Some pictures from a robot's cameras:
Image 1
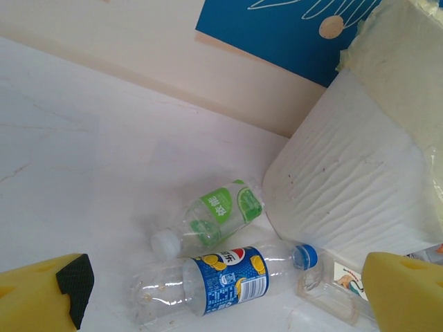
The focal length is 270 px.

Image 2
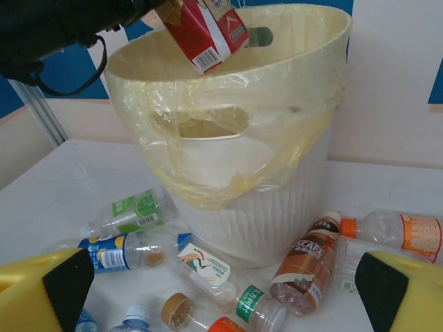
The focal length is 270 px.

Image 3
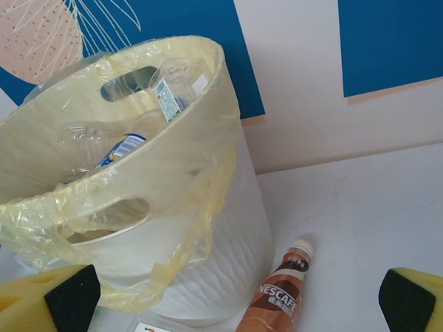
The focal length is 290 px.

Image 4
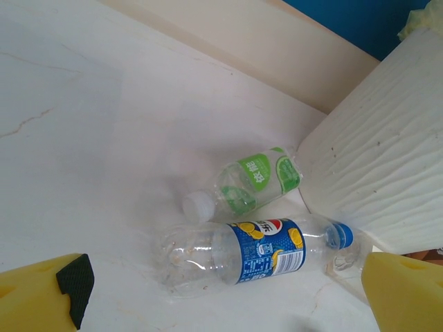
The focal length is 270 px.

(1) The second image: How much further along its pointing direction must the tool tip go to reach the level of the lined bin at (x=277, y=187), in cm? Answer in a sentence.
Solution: The fingertips would draw even with the lined bin at (x=277, y=187) after a forward move of 14.0 centimeters.
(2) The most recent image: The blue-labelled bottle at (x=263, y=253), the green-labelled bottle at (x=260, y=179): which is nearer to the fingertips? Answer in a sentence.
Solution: Of the green-labelled bottle at (x=260, y=179) and the blue-labelled bottle at (x=263, y=253), the fingertips are closer to the blue-labelled bottle.
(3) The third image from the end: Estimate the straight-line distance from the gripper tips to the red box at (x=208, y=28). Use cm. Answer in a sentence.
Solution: Measured at the fingertips, my distance to the red box at (x=208, y=28) is 25.7 centimeters.
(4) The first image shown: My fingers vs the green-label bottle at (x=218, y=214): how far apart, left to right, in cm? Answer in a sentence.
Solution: The off-center distance of the green-label bottle at (x=218, y=214) from the gripper centerline is 0.7 centimeters to the left.
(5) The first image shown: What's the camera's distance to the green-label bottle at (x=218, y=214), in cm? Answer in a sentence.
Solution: Judging by eye, the green-label bottle at (x=218, y=214) is 31.4 centimeters from the camera.
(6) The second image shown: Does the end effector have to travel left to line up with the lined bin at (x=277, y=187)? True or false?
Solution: false
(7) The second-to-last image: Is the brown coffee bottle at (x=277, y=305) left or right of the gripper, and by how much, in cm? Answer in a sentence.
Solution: The left/right gap between the gripper fingers and the brown coffee bottle at (x=277, y=305) measures 4.6 centimeters to the right.
